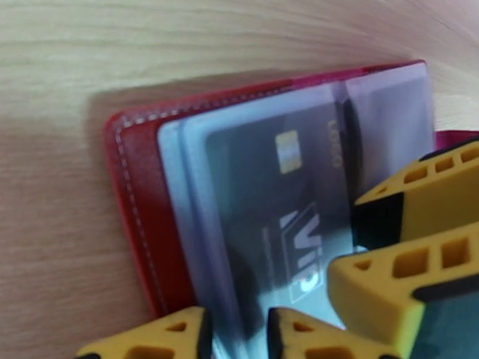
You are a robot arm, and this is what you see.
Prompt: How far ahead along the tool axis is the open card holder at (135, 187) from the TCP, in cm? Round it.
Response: 1 centimetre.

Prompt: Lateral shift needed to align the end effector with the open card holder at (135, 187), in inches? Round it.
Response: Left: 1 inch.

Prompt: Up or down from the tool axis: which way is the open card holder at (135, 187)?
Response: It's up.

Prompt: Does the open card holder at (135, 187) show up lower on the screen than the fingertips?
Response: No.

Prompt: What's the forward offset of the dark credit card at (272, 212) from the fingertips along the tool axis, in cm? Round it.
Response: 2 centimetres.

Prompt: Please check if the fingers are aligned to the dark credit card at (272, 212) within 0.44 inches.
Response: No.

